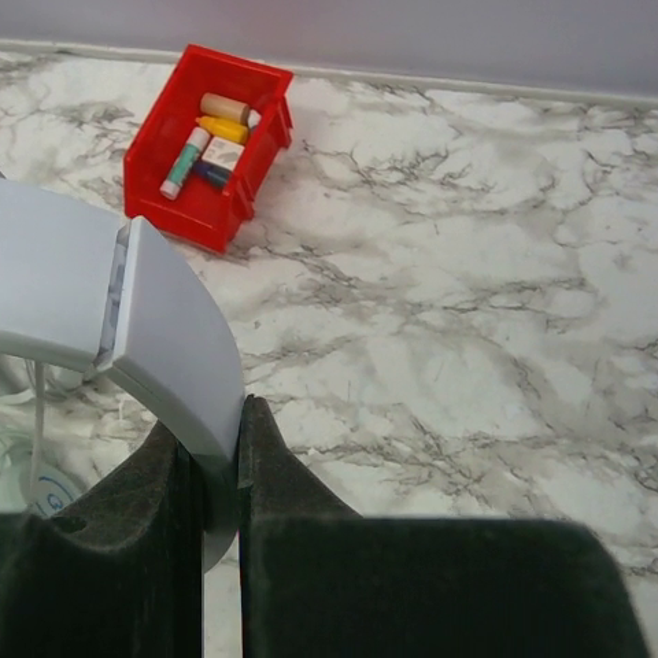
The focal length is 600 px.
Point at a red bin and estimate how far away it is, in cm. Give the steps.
Pixel: (204, 215)
Edge pixels: (149, 114), (266, 173)
Apparent size = sqrt((266 - 149)^2 + (173 - 114)^2) = 131 px
Actual size: about 13.1 cm
Depth = focal length * actual size / apparent size = 600 * 13.1 / 131 = 60.0 cm
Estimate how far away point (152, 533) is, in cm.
6.7
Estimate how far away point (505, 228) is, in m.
0.564
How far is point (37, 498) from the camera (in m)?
0.516
